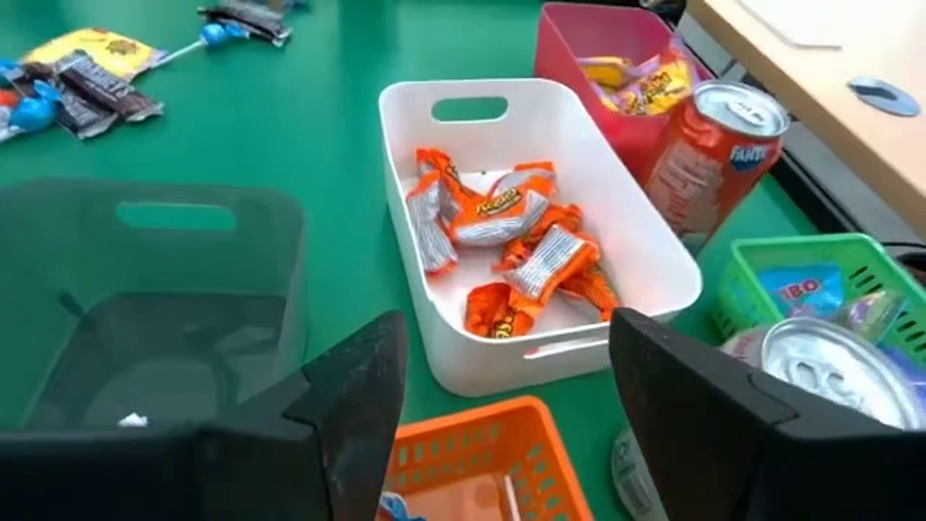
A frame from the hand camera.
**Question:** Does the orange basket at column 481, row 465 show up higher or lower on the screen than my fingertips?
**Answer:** Lower.

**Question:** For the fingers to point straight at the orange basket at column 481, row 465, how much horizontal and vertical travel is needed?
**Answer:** Left 0.1 cm / down 11.9 cm.

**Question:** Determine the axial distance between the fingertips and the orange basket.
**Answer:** 8.3 cm.

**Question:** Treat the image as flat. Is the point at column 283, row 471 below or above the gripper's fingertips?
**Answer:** Below.

